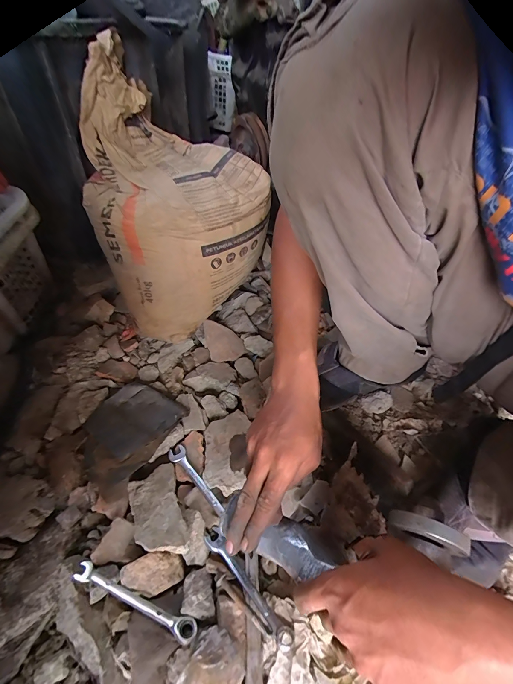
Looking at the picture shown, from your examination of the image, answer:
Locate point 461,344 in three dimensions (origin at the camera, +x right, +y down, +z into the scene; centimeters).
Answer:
(24.1, 0.3, 36.3)

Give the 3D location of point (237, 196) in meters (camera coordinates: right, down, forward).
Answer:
(-0.029, -0.230, 0.485)

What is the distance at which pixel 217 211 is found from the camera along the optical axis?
46.4cm

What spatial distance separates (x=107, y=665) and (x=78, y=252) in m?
0.582

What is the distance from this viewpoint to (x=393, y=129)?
0.541 feet

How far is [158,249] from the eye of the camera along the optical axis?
46.2 cm

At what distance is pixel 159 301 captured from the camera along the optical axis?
503mm

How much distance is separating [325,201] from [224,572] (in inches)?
16.24

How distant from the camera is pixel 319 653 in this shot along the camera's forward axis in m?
0.322

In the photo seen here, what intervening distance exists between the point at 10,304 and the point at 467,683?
59.1cm

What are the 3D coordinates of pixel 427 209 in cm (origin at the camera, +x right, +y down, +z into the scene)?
(11.4, -8.8, 20.5)

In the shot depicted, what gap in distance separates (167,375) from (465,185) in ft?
1.620

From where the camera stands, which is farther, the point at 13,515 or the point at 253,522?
the point at 13,515

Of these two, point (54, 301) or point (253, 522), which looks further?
point (54, 301)

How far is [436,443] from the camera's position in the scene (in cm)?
47.3

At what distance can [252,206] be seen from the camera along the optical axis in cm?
49.2

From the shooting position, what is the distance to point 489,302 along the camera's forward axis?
0.956ft

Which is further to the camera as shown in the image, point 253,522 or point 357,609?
point 253,522

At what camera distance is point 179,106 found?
2.130 ft

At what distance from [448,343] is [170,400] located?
0.410m

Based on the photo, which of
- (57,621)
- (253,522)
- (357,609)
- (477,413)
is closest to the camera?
(357,609)

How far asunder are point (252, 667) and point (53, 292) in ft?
2.061

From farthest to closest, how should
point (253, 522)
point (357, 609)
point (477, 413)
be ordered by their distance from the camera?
point (477, 413) > point (253, 522) > point (357, 609)
